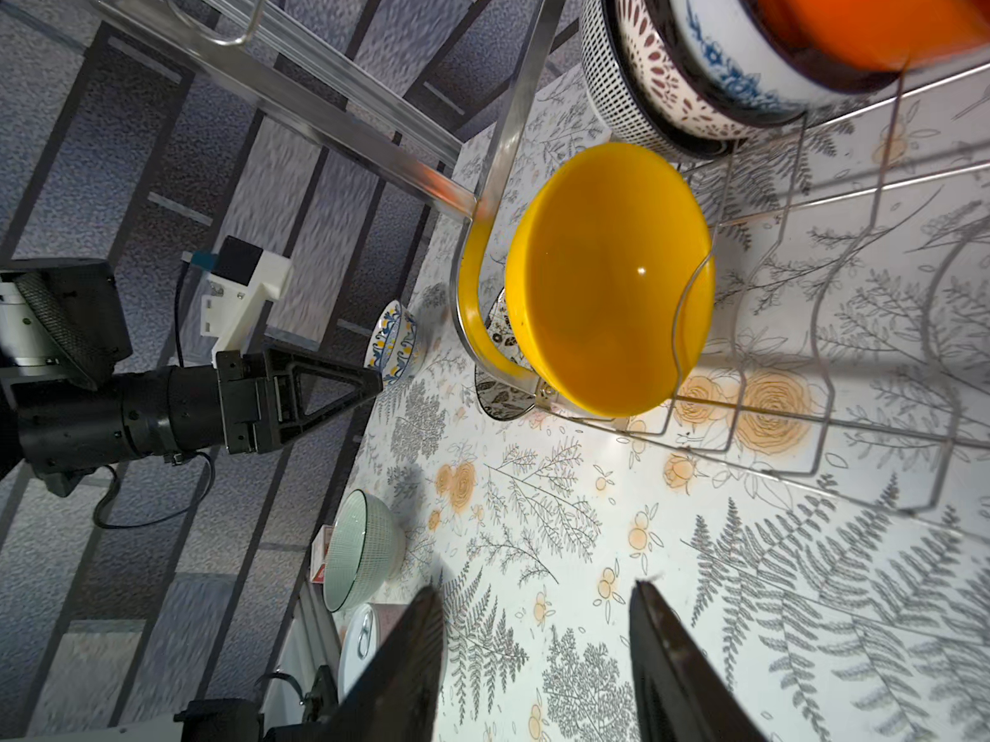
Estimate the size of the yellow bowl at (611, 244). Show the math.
Real size ≈ 10.5 cm
Opposite edges: (572, 402), (635, 146)
Size in the image = √((635 - 572)² + (402 - 146)²) = 264 px
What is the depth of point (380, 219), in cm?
72.6
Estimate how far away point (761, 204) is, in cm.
24.5
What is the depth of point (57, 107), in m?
0.511
